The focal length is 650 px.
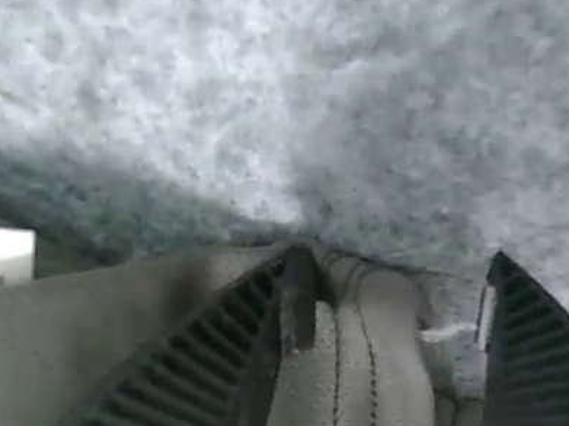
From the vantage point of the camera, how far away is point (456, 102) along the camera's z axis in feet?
0.317

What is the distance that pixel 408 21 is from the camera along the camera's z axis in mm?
89

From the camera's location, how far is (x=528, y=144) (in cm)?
9.9

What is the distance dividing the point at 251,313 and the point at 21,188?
1.83 inches

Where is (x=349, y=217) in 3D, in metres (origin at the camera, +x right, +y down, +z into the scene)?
(0.011, 0.001, 0.114)

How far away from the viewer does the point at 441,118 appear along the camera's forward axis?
9.9 cm

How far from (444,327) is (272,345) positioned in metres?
0.034

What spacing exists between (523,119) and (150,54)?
0.057 m

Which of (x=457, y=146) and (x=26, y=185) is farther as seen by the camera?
(x=26, y=185)

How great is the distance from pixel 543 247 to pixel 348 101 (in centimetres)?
4.4

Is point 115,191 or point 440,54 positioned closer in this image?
point 440,54

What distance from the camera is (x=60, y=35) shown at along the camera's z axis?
0.331 ft

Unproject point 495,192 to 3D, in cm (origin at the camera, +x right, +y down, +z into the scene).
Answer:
(3.5, -0.3, 10.6)

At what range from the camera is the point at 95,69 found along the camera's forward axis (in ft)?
0.340

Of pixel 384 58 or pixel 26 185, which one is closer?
pixel 384 58

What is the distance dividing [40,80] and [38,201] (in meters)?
0.026

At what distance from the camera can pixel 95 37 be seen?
0.100 metres

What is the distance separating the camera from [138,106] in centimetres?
10.7

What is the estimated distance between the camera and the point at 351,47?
0.094 meters

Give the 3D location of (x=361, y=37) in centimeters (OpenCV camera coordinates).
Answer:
(1.1, -2.5, 9.2)

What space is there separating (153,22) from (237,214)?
0.037 metres
